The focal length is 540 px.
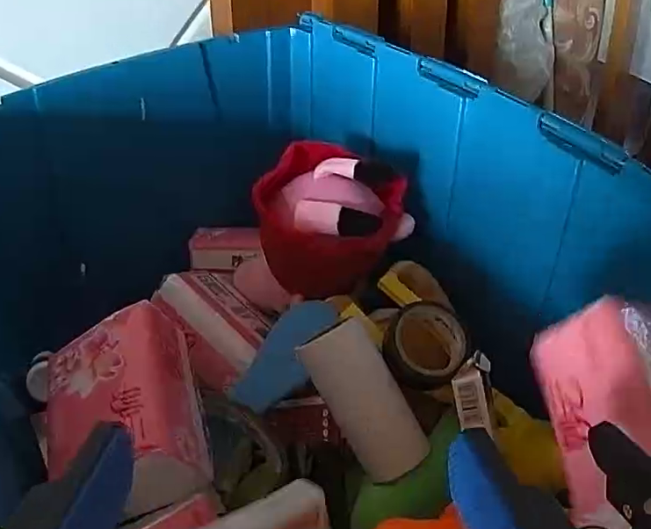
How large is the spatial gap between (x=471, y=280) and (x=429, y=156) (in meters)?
0.10

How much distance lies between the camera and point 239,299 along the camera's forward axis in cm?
45.0

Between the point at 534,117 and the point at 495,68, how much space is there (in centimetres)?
58.7

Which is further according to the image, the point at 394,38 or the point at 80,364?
the point at 394,38

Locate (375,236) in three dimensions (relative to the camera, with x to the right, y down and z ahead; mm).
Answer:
(35, -19, 376)

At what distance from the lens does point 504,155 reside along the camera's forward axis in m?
0.34

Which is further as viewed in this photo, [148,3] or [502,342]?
[148,3]

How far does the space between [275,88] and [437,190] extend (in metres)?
0.20

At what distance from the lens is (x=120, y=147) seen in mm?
451

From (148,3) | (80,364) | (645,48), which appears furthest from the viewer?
(645,48)

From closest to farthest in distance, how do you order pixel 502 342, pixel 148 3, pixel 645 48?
pixel 502 342, pixel 148 3, pixel 645 48

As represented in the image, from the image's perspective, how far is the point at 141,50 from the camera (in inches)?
24.97

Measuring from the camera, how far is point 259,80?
1.630 ft

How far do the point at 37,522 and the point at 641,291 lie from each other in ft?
1.02

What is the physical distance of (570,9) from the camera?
0.79m

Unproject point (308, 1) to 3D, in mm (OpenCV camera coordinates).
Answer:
(-16, -333, 627)

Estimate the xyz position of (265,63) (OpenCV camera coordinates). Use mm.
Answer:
(-55, -192, 491)

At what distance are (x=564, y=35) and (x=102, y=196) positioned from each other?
788 mm

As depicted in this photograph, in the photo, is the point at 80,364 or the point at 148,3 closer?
the point at 80,364

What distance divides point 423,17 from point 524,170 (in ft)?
1.46

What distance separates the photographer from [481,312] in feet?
1.31

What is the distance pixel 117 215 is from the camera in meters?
0.48

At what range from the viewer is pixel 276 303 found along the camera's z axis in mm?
446
